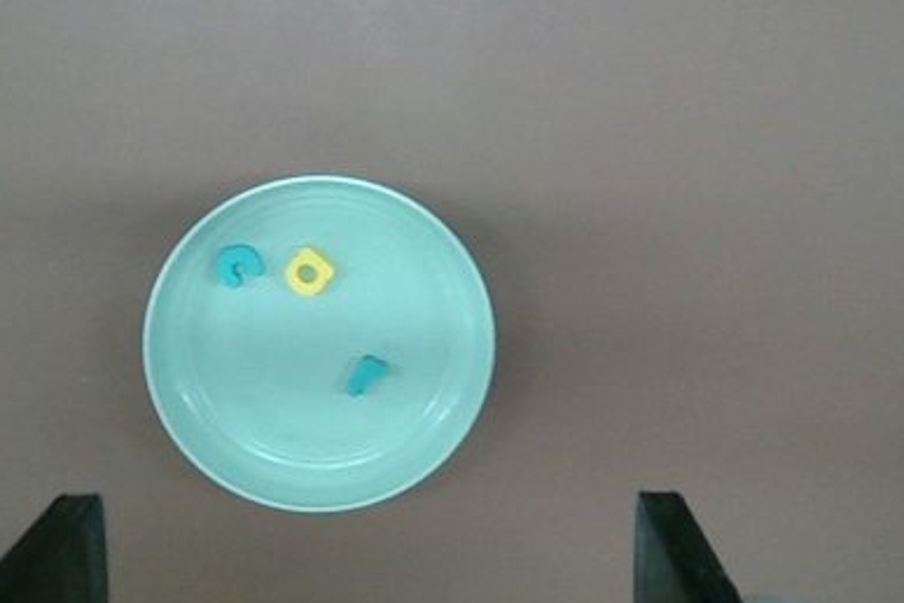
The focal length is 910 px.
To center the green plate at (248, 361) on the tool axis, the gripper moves 3.8 inches left and 3.2 inches down.
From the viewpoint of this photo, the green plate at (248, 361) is 21.0 inches away.
